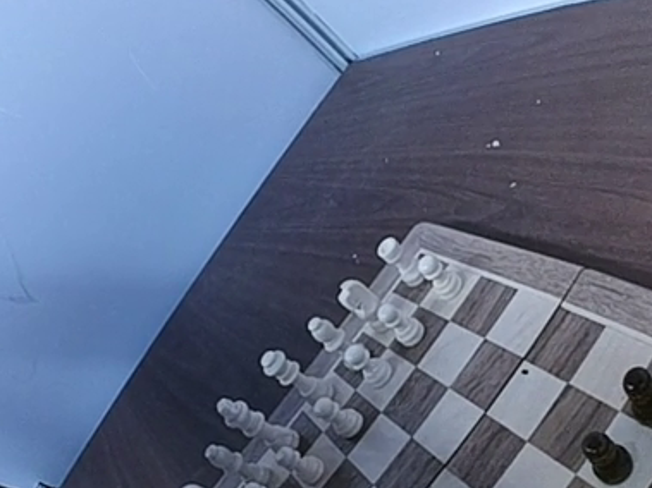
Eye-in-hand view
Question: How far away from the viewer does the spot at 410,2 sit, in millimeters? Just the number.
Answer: 646

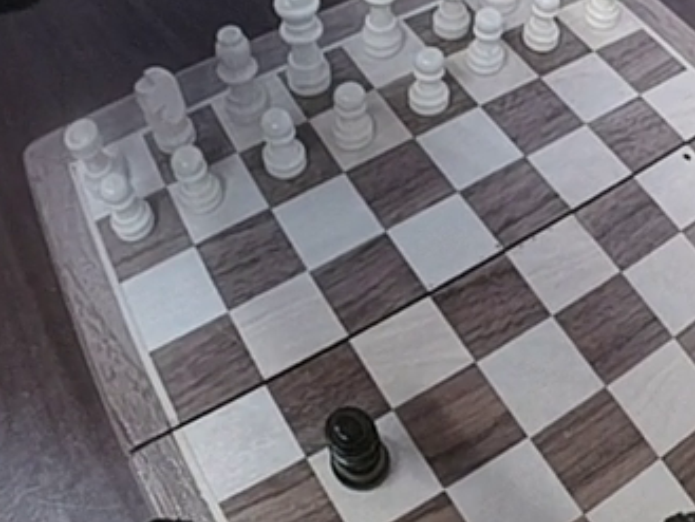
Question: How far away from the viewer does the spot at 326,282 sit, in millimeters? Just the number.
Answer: 243

